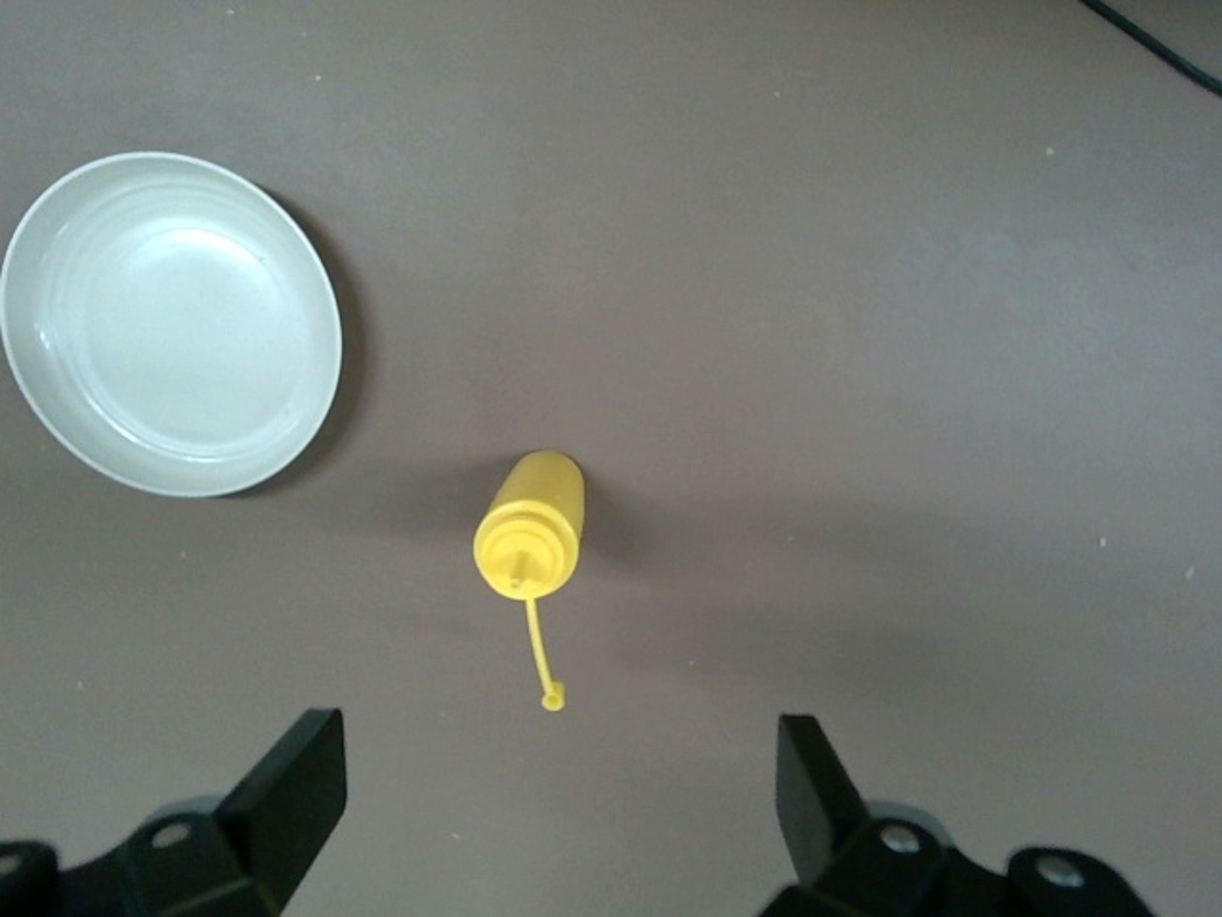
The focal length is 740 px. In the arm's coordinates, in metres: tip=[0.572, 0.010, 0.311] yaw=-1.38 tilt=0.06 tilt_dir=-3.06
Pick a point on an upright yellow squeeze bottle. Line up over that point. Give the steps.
Upright yellow squeeze bottle: pixel (529, 526)
Where the gripper would land: (596, 470)
Error right in the picture ≈ -0.028 m
Error up in the picture ≈ -0.001 m
Picture right, in the arm's axes = (cos(yaw), sin(yaw)) = (cos(-1.38), sin(-1.38)) = (0.190, -0.982)
Picture up, in the arm's axes = (-sin(yaw), cos(yaw)) = (0.982, 0.190)
Move = error right * picture right + error up * picture up = -0.028 * (0.190, -0.982) + (-0.001) * (0.982, 0.190) = (-0.006, 0.027) m
Goal = tip + move = (0.572, 0.010) + (-0.006, 0.027) = (0.566, 0.037) m
Distance to move = sqrt((-0.006)^2 + 0.027^2) = 0.028 m
Already lined up (within 0.02 m)? 0.028 >= 0.02, so no
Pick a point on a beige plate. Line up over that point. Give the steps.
Beige plate: pixel (168, 321)
Where the gripper would land: (596, 470)
Error right in the picture ≈ -0.260 m
Error up in the picture ≈ 0.096 m
Picture right, in the arm's axes = (cos(yaw), sin(yaw)) = (cos(-1.38), sin(-1.38)) = (0.190, -0.982)
Picture up, in the arm's axes = (-sin(yaw), cos(yaw)) = (0.982, 0.190)
Move = error right * picture right + error up * picture up = -0.260 * (0.190, -0.982) + 0.096 * (0.982, 0.190) = (0.045, 0.274) m
Goal = tip + move = (0.572, 0.010) + (0.045, 0.274) = (0.617, 0.284) m
Distance to move = sqrt(0.045^2 + 0.274^2) = 0.278 m
Already lined up (within 0.02 m)? 0.278 >= 0.02, so no
